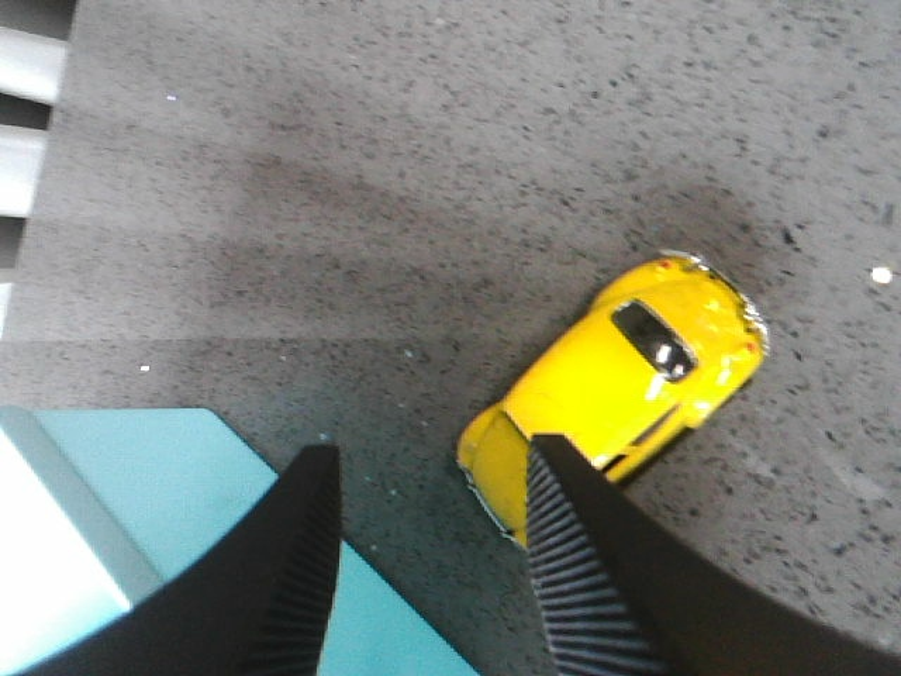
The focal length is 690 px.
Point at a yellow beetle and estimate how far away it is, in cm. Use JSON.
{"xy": [670, 338], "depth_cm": 19.8}
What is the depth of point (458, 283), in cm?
28.6
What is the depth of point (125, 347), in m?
0.414
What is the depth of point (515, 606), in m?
0.271
